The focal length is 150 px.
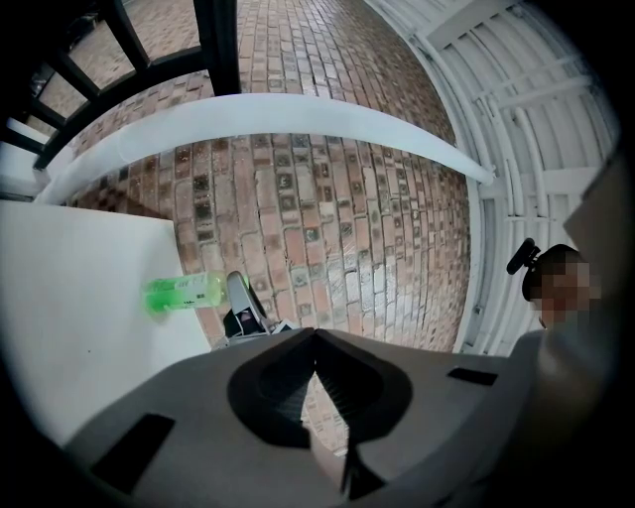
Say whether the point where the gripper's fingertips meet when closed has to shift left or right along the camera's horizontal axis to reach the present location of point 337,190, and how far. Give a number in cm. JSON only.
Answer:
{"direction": "right", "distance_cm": 7.2}

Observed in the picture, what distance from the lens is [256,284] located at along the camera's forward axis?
0.45 m

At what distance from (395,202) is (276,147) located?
0.52 meters

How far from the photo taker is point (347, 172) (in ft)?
1.66

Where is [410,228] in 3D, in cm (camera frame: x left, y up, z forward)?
(-44.3, 10.4, 62.5)

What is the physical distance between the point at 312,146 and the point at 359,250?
1.351 feet

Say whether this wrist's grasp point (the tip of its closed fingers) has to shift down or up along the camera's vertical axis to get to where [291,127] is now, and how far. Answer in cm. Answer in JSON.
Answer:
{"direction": "up", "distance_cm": 34.7}

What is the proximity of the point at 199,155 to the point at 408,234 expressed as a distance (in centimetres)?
86.2

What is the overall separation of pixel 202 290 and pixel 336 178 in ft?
1.66

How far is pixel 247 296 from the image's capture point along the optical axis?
231mm

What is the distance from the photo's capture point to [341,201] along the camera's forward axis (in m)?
0.51

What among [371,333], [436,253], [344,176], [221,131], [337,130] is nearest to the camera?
[221,131]

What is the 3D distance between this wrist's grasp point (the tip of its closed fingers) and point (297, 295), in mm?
398

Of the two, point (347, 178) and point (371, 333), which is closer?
point (347, 178)

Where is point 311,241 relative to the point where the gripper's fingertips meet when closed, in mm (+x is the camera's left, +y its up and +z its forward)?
(20, 84, 378)

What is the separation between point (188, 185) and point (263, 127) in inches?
11.40

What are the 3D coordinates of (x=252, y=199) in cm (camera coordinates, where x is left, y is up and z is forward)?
(18.7, 15.4, 42.0)

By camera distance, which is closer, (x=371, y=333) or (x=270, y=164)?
(x=270, y=164)

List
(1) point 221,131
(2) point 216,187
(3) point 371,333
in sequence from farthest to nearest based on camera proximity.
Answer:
(3) point 371,333 > (2) point 216,187 > (1) point 221,131

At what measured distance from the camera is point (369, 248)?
0.56m

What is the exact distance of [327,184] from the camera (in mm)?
487

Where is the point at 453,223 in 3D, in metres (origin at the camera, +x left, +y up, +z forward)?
(-0.899, 0.177, 0.758)

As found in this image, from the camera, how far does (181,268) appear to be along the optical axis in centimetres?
36.9

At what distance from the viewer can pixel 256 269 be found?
0.44 meters

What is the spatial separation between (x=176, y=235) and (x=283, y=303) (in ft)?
1.32

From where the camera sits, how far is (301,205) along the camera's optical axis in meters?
0.47

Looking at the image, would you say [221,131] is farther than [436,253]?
No
